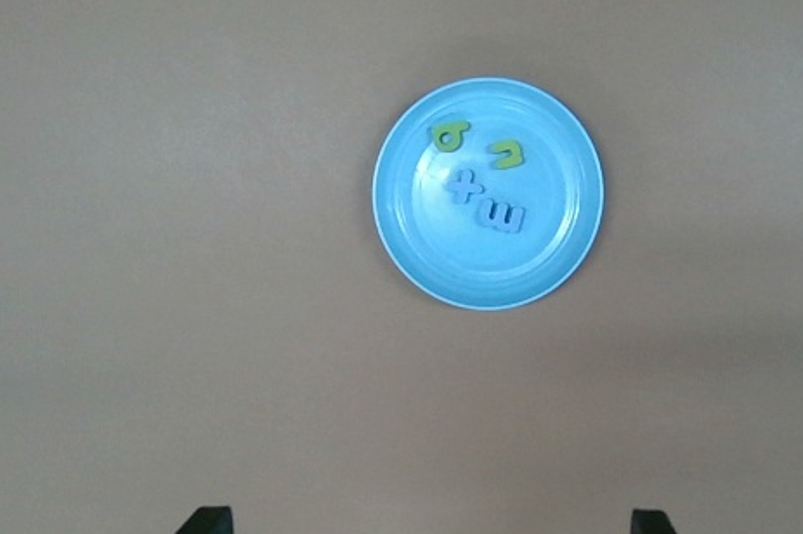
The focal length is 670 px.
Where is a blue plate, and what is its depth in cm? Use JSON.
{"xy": [432, 245], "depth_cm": 60.5}
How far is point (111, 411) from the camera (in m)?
0.643
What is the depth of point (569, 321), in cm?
62.2
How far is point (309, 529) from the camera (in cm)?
66.0
